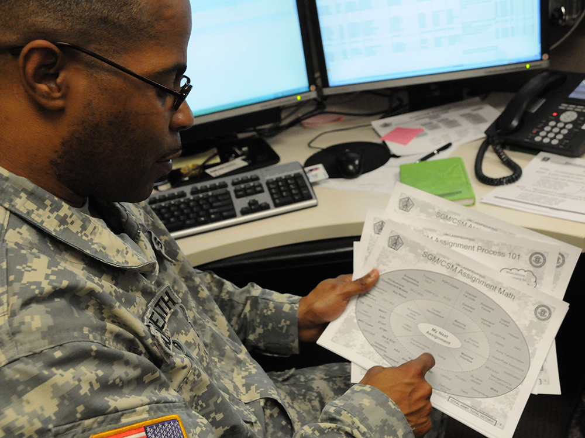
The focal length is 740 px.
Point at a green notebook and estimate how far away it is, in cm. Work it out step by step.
Location: (440, 179)
Endpoints: (400, 167), (472, 189)
Span in the image = √((472 − 400)² + (189 − 167)²) = 75 px
Physical span ≈ 17.4 cm
Depth = focal length × physical span ÷ span in the image = 740 × 17.4 ÷ 75 = 171.7 cm
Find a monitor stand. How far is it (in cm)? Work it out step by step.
Location: (226, 155)
Endpoints: (168, 175), (270, 147)
Span in the image = √((270 − 168)² + (175 − 147)²) = 106 px
Physical span ≈ 28.4 cm
Depth = focal length × physical span ÷ span in the image = 740 × 28.4 ÷ 106 = 198.3 cm
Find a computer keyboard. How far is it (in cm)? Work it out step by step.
Location: (233, 200)
Endpoints: (157, 214), (309, 185)
Span in the image = √((309 − 157)² + (214 − 185)²) = 155 px
Physical span ≈ 36.4 cm
Depth = focal length × physical span ÷ span in the image = 740 × 36.4 ÷ 155 = 173.8 cm
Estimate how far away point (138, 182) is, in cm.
122.6
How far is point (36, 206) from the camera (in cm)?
111.4
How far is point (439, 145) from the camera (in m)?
1.861
